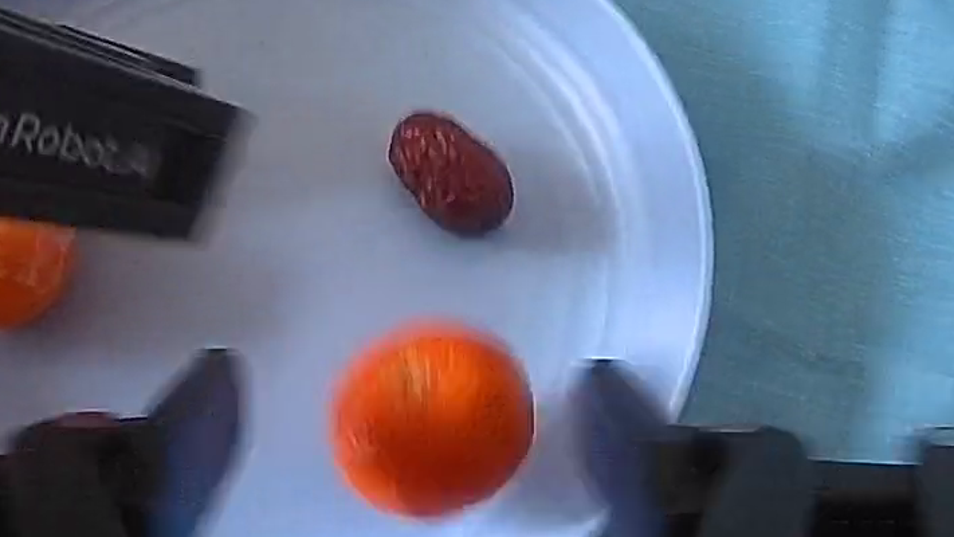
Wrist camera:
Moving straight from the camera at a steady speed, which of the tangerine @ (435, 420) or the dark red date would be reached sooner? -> the tangerine
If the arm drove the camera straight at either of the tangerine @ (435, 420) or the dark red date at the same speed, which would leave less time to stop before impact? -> the tangerine
